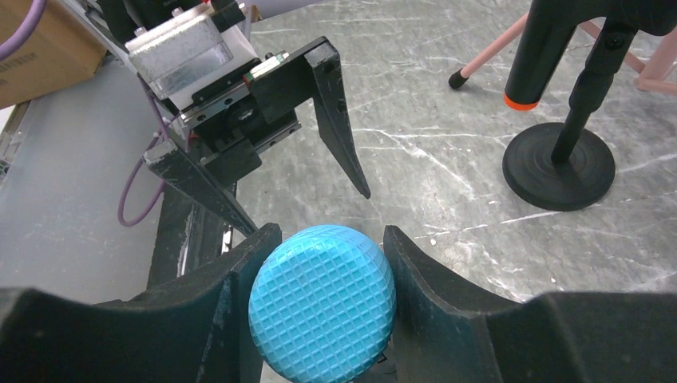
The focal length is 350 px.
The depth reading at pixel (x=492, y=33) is 512 millimeters.
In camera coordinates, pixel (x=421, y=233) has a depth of 398 millimeters.
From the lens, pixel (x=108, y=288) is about 472 millimeters away.
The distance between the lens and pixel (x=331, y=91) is 240 millimeters.
